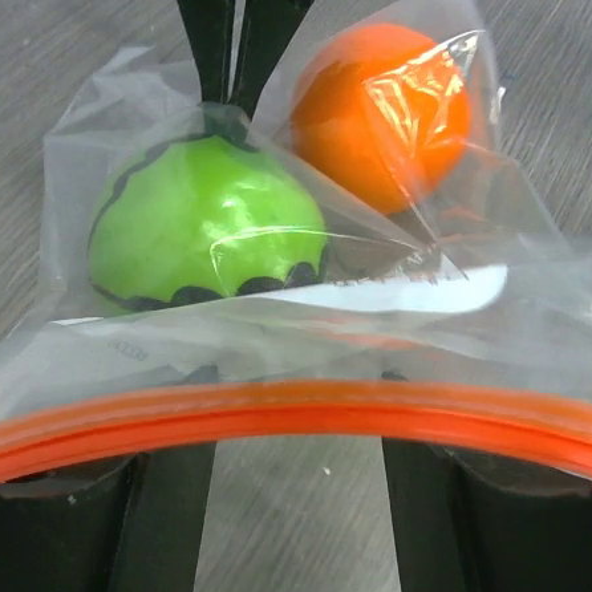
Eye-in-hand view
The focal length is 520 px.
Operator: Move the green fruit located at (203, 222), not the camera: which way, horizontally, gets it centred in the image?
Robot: Right
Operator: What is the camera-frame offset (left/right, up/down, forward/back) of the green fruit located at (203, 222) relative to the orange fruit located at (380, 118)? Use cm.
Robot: 5.8 cm to the left, 4.7 cm down and 4.2 cm back
